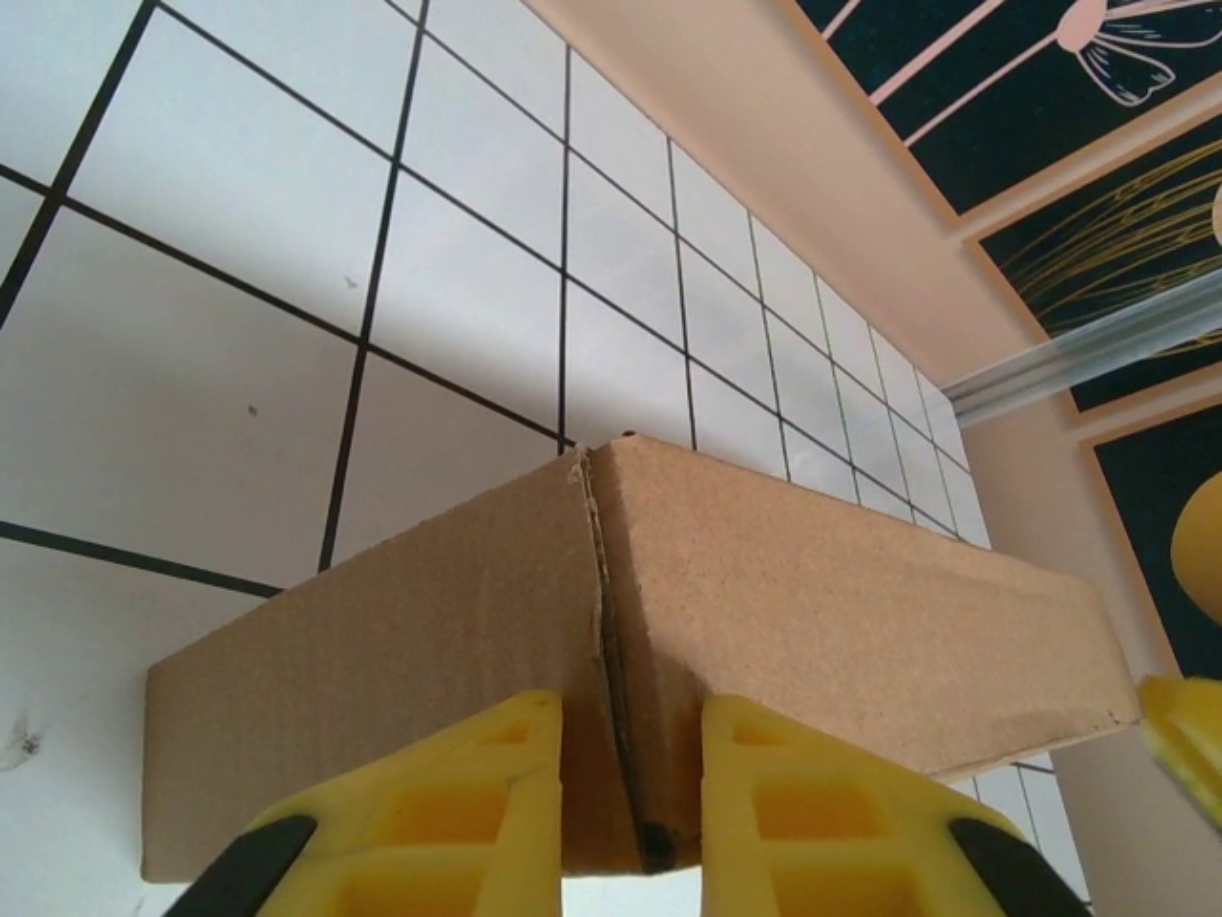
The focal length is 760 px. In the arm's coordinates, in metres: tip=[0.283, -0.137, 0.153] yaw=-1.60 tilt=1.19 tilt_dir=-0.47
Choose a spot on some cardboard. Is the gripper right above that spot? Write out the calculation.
Cardboard: at (642, 574)
Going straight down, the gripper lands at: (618, 737)
Error right in the picture ≈ -0.005 m, ignoring height (the point only appears right of the landing spot because of the viewpoint)
Error up in the picture ≈ 0.017 m
Picture right, in the arm's axes = (cos(yaw), sin(yaw)) = (cos(-1.60), sin(-1.60)) = (-0.029, -1.000)
Picture up, in the arm's axes = (-sin(yaw), cos(yaw)) = (1.000, -0.029)
Move = error right × picture right + error up × picture up = -0.005 × (-0.029, -1.000) + 0.017 × (1.000, -0.029) = (0.017, 0.005) m
Target = tip + move = (0.283, -0.137) + (0.017, 0.005) = (0.300, -0.132) m
Length of the move = √(0.017² + 0.005²) = 0.018 m
Lined up (within 0.02 m)? 0.018 < 0.02, so yes
